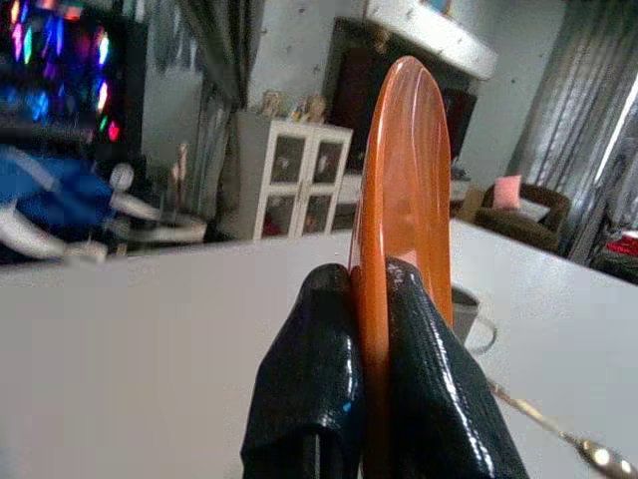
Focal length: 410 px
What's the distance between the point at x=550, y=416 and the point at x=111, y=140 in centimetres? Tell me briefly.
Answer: I'd say 102.4 centimeters.
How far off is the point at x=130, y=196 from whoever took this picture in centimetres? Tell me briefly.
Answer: Somewhere near 85.8 centimeters.
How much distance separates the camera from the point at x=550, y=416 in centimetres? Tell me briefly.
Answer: 44.9 centimeters from the camera.
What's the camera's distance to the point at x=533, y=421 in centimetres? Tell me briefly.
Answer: Approximately 43.7 centimeters.
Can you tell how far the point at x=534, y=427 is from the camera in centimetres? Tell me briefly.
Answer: I'd say 42.9 centimeters.
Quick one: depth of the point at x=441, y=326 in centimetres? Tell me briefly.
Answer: Around 6.5 centimeters.
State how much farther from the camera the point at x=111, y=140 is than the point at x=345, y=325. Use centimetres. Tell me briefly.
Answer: 90.0 centimeters farther.
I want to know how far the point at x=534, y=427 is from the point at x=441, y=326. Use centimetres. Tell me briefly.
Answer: approx 46.0 centimeters
